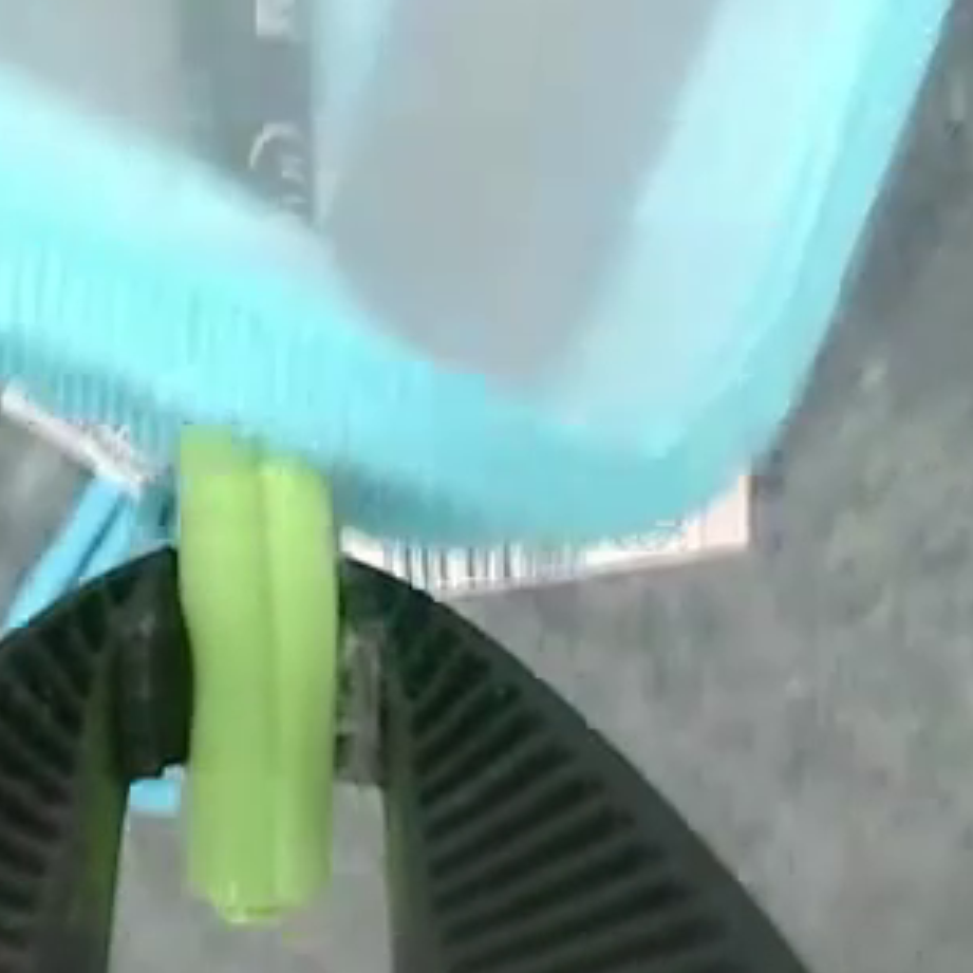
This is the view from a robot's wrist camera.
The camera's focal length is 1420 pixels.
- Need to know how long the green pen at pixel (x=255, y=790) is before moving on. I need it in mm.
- 42 millimeters, roughly.
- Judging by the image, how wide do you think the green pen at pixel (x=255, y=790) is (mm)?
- I'd say 12 millimeters.
